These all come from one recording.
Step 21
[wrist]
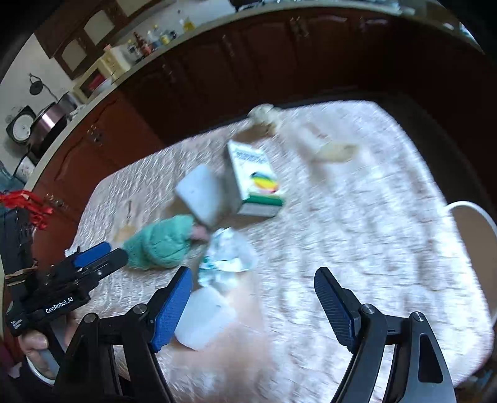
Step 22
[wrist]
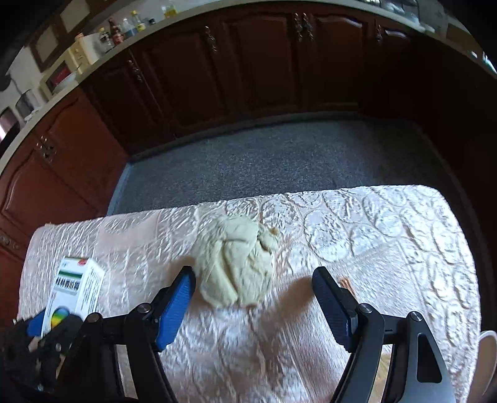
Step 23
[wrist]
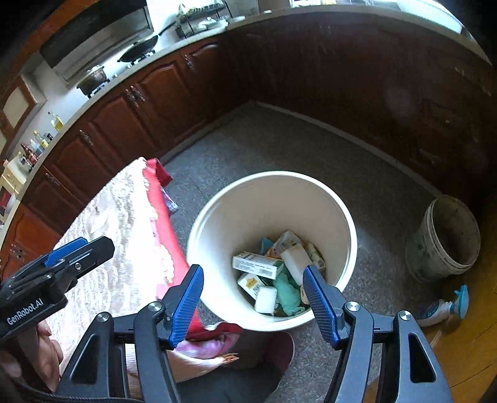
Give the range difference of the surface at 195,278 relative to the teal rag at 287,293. About -30.0 cm.
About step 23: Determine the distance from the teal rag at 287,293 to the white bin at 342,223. About 20.6 cm.
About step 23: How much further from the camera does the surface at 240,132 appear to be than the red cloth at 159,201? About 97.6 cm.
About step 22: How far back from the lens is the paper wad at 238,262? About 9.9 cm.
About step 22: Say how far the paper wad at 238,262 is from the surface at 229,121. About 107.4 cm.
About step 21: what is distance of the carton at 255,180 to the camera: About 20.6 cm.
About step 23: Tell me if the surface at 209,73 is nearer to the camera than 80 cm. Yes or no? No.
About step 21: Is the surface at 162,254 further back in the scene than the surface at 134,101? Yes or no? No.
